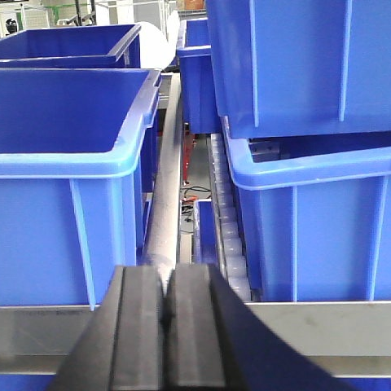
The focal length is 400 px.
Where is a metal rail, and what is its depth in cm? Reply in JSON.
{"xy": [165, 204], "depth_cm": 53.2}
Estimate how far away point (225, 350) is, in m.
0.077
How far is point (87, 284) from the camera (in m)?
0.355
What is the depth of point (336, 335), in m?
0.371
